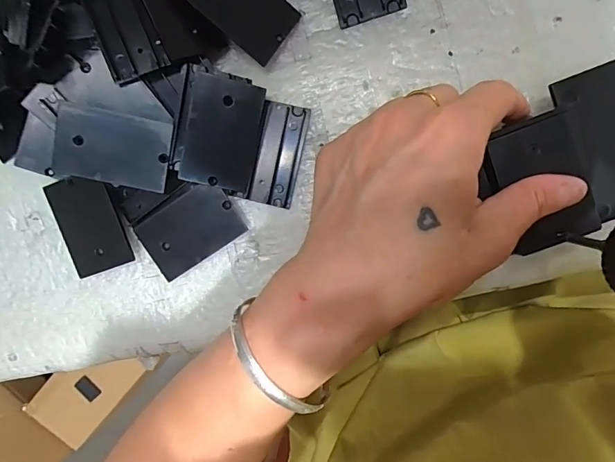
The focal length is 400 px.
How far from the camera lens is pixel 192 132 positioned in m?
0.208

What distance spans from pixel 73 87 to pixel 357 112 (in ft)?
0.482

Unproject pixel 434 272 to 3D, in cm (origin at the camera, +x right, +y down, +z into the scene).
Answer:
(4.5, 1.5, 14.3)

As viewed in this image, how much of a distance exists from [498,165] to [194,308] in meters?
0.177

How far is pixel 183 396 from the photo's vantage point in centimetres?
17.3

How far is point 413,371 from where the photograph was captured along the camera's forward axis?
26.1 cm

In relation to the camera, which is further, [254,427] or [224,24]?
[224,24]

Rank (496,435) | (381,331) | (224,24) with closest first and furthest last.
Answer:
(381,331)
(496,435)
(224,24)

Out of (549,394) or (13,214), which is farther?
(13,214)

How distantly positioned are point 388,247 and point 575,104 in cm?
12.5

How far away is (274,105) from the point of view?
0.217m

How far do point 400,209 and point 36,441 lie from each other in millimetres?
1231

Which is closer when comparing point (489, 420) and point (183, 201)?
point (489, 420)

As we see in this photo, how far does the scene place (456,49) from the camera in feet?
0.690

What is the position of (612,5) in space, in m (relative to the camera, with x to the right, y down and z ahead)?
(0.154, -0.114, 0.203)

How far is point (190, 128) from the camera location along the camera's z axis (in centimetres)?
20.7

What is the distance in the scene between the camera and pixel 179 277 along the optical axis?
23.0 centimetres

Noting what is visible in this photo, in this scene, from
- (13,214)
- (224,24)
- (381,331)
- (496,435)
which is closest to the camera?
(381,331)

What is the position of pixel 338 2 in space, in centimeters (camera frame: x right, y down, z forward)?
(1.6, -12.1, 21.3)

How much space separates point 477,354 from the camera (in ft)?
0.855

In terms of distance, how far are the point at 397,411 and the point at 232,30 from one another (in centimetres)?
23.0

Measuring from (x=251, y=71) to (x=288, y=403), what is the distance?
0.169 m

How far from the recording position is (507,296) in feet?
0.932
